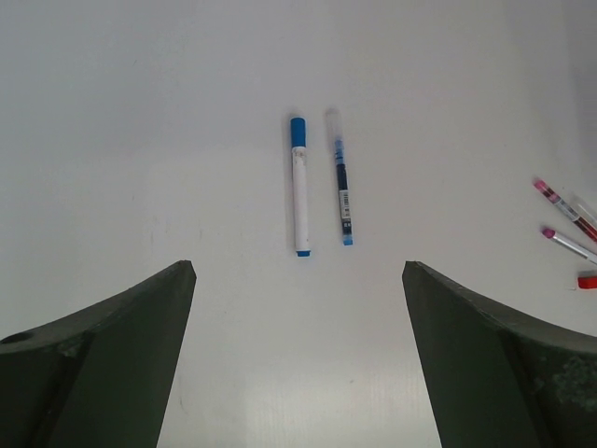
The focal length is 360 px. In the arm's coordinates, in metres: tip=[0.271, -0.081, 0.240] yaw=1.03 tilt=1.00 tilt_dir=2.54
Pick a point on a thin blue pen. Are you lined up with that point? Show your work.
Thin blue pen: pixel (342, 182)
Where the gripper would land if lowered straight down: (278, 269)
Error right in the picture ≈ 0.068 m
Error up in the picture ≈ 0.090 m
Picture right, in the arm's axes = (cos(yaw), sin(yaw)) = (cos(1.03), sin(1.03)) = (0.515, 0.857)
Picture up, in the arm's axes = (-sin(yaw), cos(yaw)) = (-0.857, 0.515)
Move = error right × picture right + error up × picture up = 0.068 × (0.515, 0.857) + 0.090 × (-0.857, 0.515) = (-0.042, 0.105) m
Goal = tip + move = (0.271, -0.081) + (-0.042, 0.105) = (0.229, 0.024) m
Distance to move = √((-0.042)² + 0.105²) = 0.113 m
Lined up (within 0.02 m)? 0.113 ≥ 0.02, so no
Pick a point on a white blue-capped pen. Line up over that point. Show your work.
White blue-capped pen: pixel (299, 186)
Where the gripper would land if lowered straight down: (278, 269)
Error right in the picture ≈ 0.022 m
Error up in the picture ≈ 0.084 m
Picture right, in the arm's axes = (cos(yaw), sin(yaw)) = (cos(1.03), sin(1.03)) = (0.515, 0.857)
Picture up, in the arm's axes = (-sin(yaw), cos(yaw)) = (-0.857, 0.515)
Move = error right × picture right + error up × picture up = 0.022 × (0.515, 0.857) + 0.084 × (-0.857, 0.515) = (-0.061, 0.062) m
Goal = tip + move = (0.271, -0.081) + (-0.061, 0.062) = (0.210, -0.019) m
Distance to move = √((-0.061)² + 0.062²) = 0.087 m
Lined up already (within 0.02 m)? 0.087 ≥ 0.02, so no
